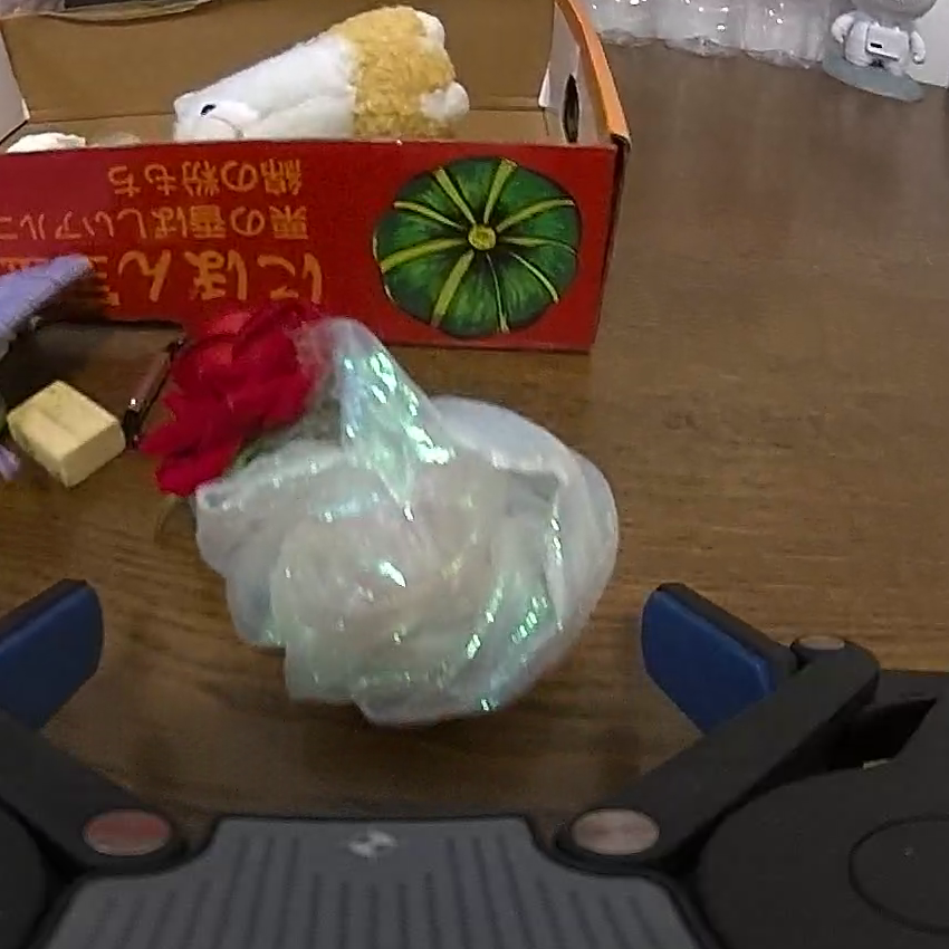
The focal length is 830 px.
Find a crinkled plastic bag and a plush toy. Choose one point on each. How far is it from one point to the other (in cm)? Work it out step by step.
Crinkled plastic bag: at (419, 552), depth ≈ 13.2 cm
Plush toy: at (375, 78), depth ≈ 31.2 cm
Difference in the image plane ≈ 14.9 cm
Depth difference = 31.2 - 13.2 = 18.0 cm
Distance = √(difference in the image plane² + depth difference²) = √(14.9² + 18.0²) = 23.4 cm
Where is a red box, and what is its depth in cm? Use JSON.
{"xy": [481, 239], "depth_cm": 23.3}
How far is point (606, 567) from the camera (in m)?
0.15
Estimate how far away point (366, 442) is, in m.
0.14
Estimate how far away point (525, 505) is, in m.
0.14
